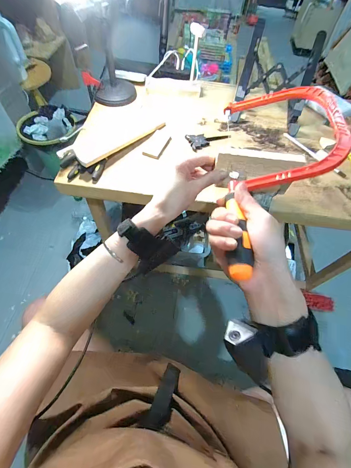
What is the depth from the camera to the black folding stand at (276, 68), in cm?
55.5
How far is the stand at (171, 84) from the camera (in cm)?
57.1
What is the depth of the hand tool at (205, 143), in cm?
52.3
